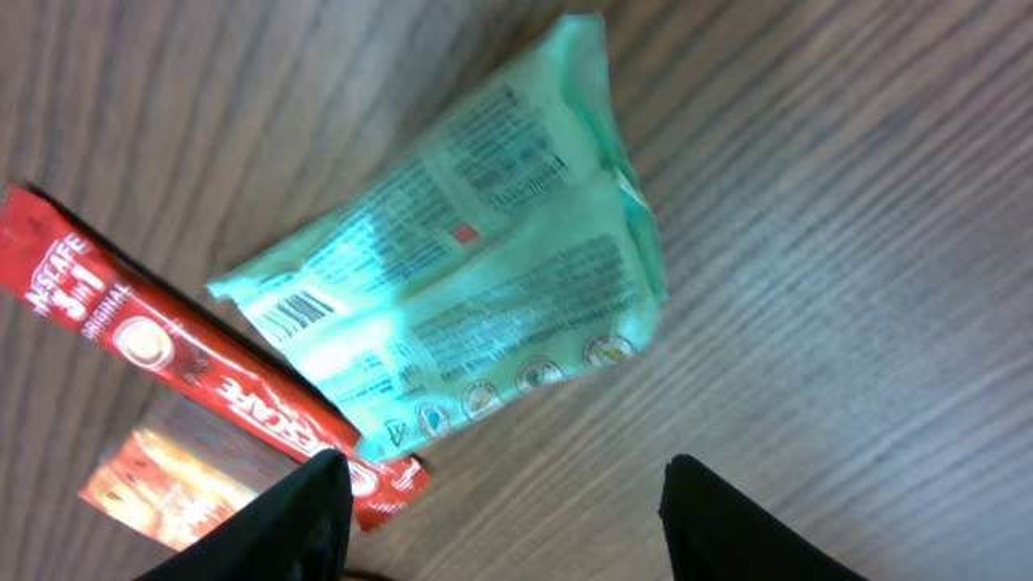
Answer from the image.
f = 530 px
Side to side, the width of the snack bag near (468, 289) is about 0.067 m.
